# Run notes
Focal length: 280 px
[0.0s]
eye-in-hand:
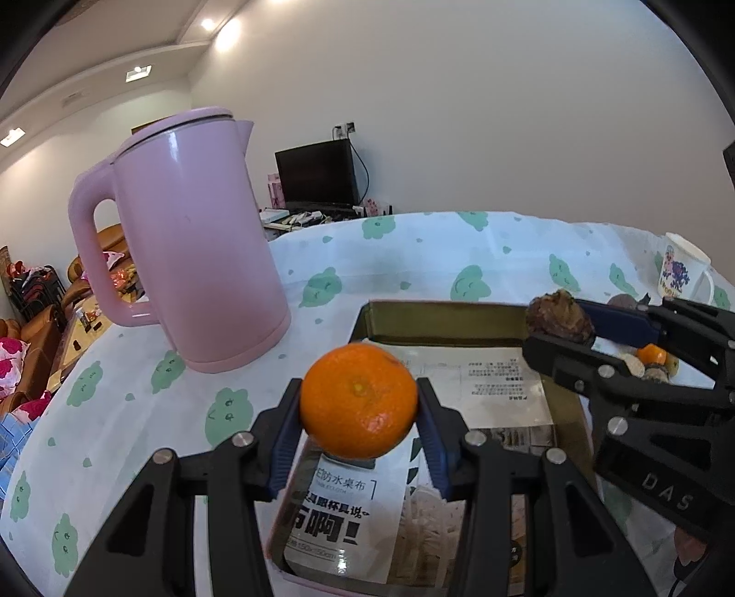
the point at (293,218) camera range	189.9 cm
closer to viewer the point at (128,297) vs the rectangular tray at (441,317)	the rectangular tray at (441,317)
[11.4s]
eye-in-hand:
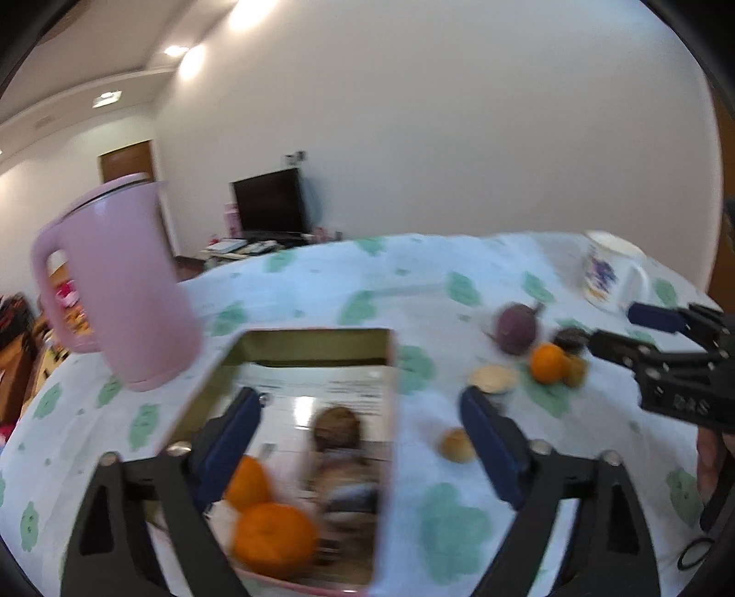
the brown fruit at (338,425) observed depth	17.6 cm
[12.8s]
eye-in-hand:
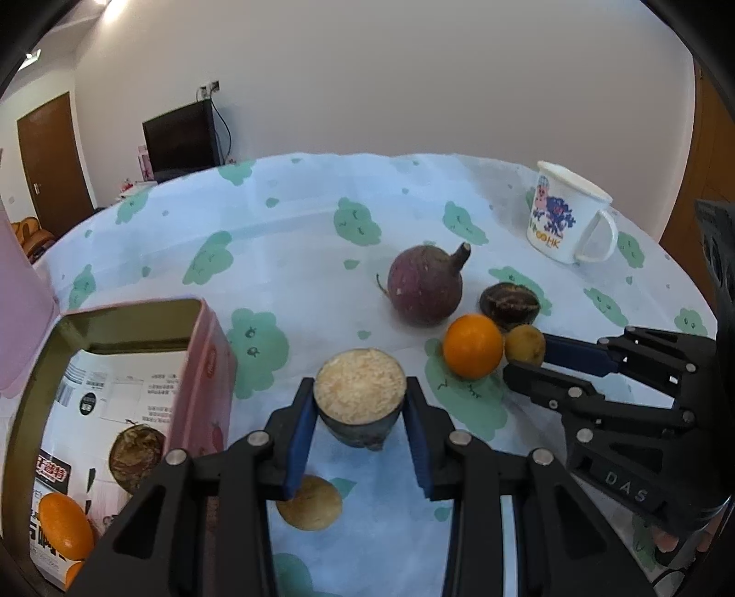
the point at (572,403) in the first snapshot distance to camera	12.5 cm
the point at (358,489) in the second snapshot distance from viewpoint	12.1 cm
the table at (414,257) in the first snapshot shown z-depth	33.4 cm
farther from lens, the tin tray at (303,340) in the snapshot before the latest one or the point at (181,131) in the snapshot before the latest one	the point at (181,131) in the snapshot before the latest one
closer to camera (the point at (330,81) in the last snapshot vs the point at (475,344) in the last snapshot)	the point at (475,344) in the last snapshot
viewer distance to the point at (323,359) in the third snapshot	16.1 cm
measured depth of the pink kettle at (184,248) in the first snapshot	18.4 cm
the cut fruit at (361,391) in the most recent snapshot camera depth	10.2 cm
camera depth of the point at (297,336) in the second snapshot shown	25.1 cm
